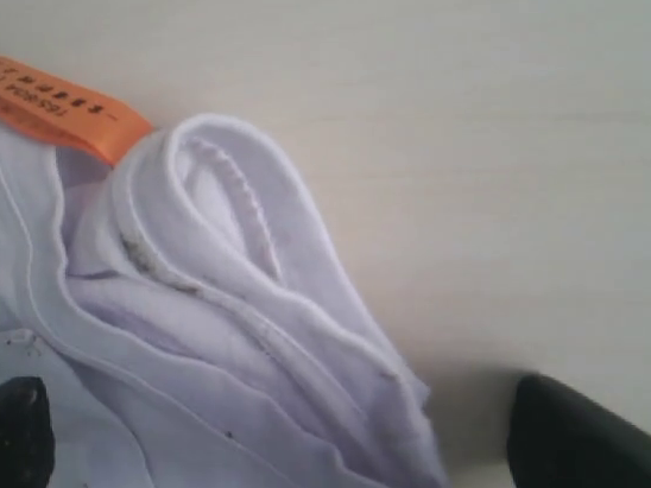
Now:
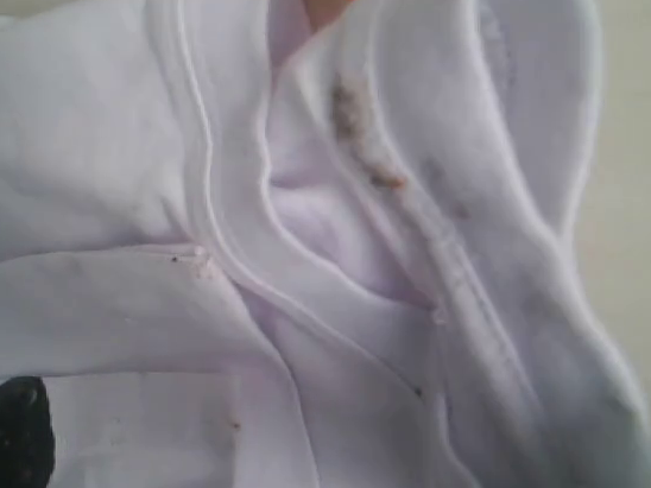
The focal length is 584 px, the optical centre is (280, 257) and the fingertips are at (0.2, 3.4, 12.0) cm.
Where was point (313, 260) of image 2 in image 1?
[109, 330]
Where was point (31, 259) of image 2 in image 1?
out of view
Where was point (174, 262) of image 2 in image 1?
[9, 345]
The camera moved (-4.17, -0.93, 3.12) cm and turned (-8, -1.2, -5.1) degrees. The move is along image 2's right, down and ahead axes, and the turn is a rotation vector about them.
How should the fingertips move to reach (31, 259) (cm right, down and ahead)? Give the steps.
In image 1: out of view, so can't triangulate
Depth by eye ≈ 15.0 cm
Right of the camera = (x − centre x) × depth ÷ focal length = (31 − 280) × 15.0 ÷ 584 = -6.4 cm
Down from the camera = (y − centre y) × depth ÷ focal length = (259 − 257) × 15.0 ÷ 584 = 0.1 cm
Offset = (right, down, depth) − fingertips = (-6.4, 0.1, 15.0) − (0.2, 3.4, 12.0) = (-6.6, -3.3, 3.0) cm
Would the fingertips close on that exact spot? no
